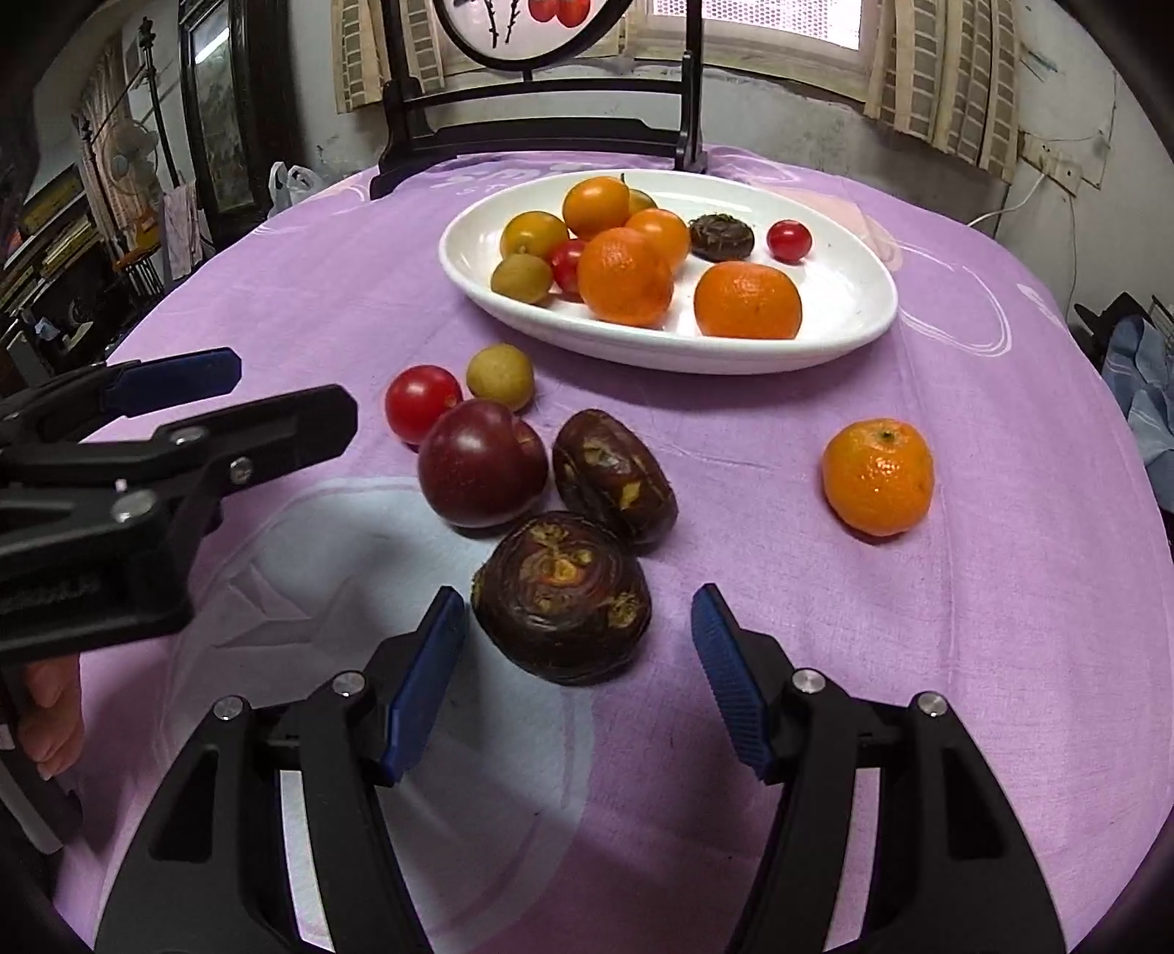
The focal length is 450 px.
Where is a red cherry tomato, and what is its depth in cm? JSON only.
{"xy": [422, 392], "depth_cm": 14.9}
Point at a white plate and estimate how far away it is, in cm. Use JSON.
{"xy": [845, 286], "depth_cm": 21.7}
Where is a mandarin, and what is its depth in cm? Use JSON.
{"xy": [625, 279], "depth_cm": 16.7}
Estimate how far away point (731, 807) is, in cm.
8.7
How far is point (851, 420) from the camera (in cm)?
16.5
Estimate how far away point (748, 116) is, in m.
0.683
